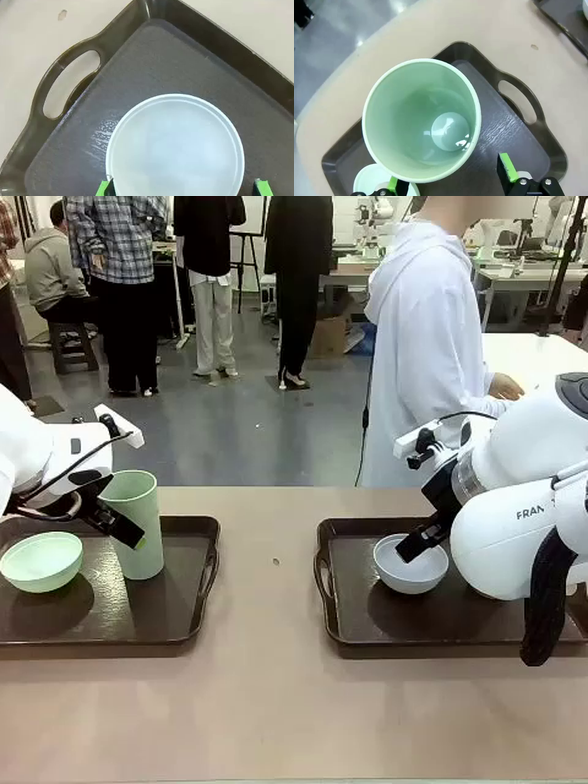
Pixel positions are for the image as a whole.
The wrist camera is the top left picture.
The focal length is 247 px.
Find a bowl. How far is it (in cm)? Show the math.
Position in the image: (175, 162)
Opposite edges: (105, 163), (244, 163)
Apparent size = 244 - 105 = 139 px
True size ≈ 11.4 cm
Depth = focal length * true size / apparent size = 247 * 11.4 / 139 = 20.3 cm
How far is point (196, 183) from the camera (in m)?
0.216
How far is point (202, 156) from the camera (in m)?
0.221
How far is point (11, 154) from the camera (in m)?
0.203
